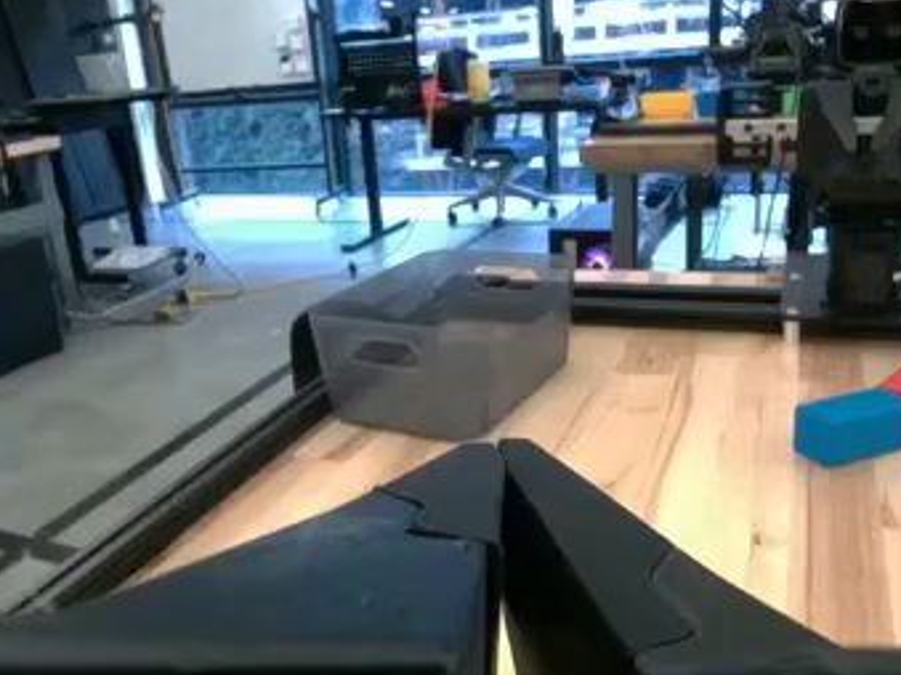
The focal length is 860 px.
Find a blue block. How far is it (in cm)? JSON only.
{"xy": [849, 426], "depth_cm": 50.2}
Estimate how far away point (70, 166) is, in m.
4.411
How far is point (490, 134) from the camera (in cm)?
475.9
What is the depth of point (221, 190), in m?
5.445
